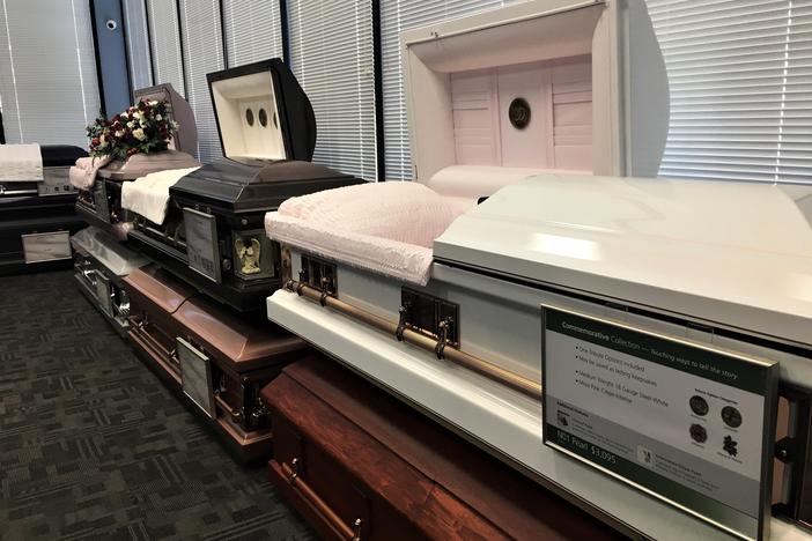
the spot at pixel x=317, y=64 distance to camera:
6.14 m.
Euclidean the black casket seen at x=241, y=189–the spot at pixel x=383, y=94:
1.41 m.
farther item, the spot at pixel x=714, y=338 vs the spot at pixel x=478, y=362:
The spot at pixel x=478, y=362.
